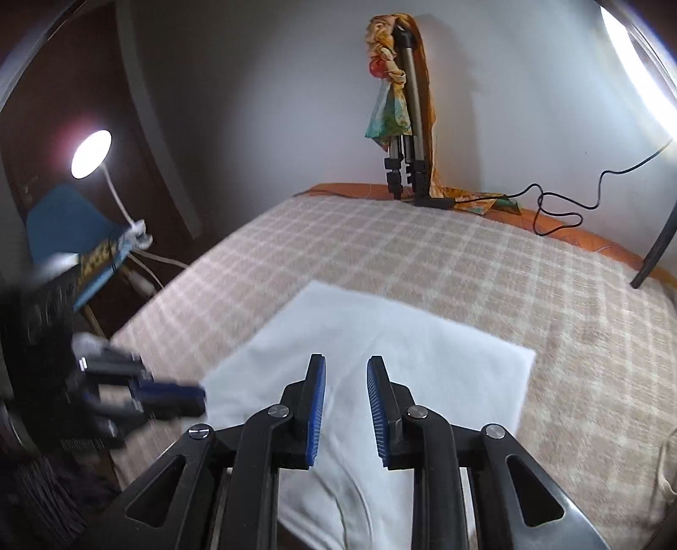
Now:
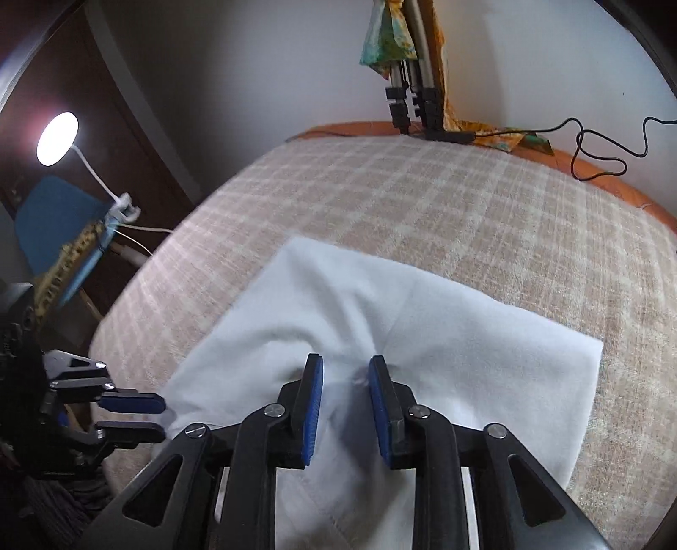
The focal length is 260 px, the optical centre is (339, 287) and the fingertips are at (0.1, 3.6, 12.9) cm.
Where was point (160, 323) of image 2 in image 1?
[186, 340]
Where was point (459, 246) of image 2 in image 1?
[432, 292]
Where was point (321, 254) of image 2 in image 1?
[330, 294]
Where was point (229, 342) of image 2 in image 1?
[253, 360]
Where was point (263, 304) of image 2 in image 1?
[282, 331]
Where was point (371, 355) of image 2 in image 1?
[369, 356]
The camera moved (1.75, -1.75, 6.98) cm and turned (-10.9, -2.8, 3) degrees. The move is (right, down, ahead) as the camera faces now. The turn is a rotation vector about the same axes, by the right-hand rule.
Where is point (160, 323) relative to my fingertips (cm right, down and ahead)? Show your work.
Match in image 1: (186, 340)
Lens distortion: too large to triangulate
Depth by eye ≈ 24.4 cm
Right of the camera ≈ -20.6 cm
Down from the camera ≈ 4.1 cm
Offset = (right, down, depth) - fingertips = (-20.6, 4.1, 24.4) - (0.1, 3.6, 12.9) = (-20.7, 0.5, 11.5) cm
Is that point where the fingertips would close? no
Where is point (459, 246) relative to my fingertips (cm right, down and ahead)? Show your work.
Match in image 1: (432, 292)
Lens distortion: too large to triangulate
Depth by eye ≈ 17.6 cm
Right of the camera ≈ 8.9 cm
Down from the camera ≈ -3.1 cm
Offset = (right, down, depth) - fingertips = (8.9, -3.1, 17.6) - (0.1, 3.6, 12.9) = (8.8, -6.7, 4.7) cm
Is that point where the fingertips would close? no
